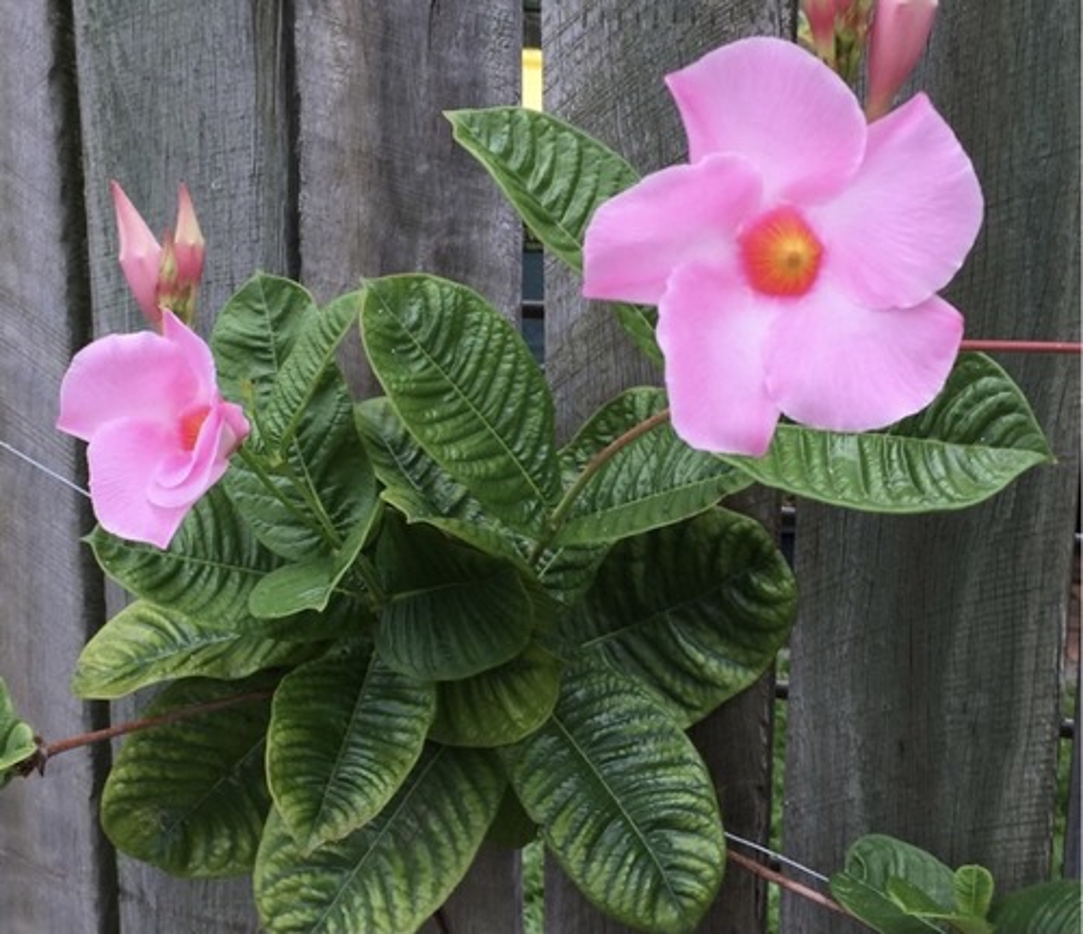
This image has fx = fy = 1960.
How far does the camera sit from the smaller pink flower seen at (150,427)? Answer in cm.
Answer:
49.2 cm.
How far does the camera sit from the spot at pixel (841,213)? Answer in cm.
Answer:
43.4 cm.
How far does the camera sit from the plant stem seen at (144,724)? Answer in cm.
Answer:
59.8 cm.
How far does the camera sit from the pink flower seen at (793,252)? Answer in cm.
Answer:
44.0 cm.
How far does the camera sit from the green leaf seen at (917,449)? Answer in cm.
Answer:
51.4 cm.
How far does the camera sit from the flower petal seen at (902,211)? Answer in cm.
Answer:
42.9 cm.
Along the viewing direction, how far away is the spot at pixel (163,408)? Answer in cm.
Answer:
49.3 cm.
